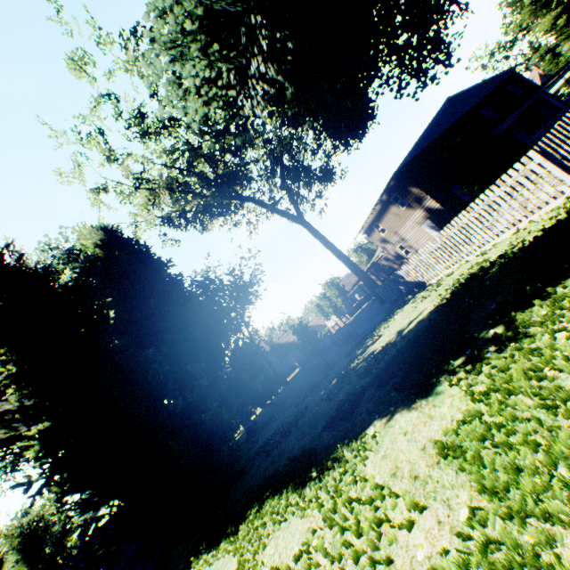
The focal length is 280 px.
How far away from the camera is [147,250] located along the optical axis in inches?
1106

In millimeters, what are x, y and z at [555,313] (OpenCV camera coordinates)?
(3081, 330, 3248)

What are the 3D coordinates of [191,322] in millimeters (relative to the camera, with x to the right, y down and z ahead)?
(-7863, 3198, 24078)

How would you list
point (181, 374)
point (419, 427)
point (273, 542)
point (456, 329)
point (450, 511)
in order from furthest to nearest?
point (181, 374)
point (456, 329)
point (273, 542)
point (419, 427)
point (450, 511)

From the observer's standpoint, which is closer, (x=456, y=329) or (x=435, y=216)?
(x=456, y=329)

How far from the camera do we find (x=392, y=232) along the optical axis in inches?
1199

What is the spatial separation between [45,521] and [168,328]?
75.9 m

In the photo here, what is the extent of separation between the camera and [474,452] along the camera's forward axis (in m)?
2.36

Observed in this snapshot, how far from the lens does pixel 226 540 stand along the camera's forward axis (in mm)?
5844

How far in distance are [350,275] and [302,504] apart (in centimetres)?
7357

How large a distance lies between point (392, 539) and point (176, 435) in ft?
36.3

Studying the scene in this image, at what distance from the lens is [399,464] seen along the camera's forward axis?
3311 millimetres

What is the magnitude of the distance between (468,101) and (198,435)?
36658 mm

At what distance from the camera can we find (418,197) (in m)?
25.0

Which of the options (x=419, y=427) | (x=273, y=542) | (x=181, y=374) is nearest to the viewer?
(x=419, y=427)

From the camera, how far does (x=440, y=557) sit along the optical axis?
79.6 inches

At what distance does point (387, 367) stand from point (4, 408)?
1399 cm

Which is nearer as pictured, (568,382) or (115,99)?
(568,382)

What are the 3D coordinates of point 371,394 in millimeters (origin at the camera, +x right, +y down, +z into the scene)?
(1896, 2382, 6223)

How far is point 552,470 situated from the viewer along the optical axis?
189 centimetres

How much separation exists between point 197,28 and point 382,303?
18216 mm

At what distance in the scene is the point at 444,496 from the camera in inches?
95.2

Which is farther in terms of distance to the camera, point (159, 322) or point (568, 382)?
point (159, 322)
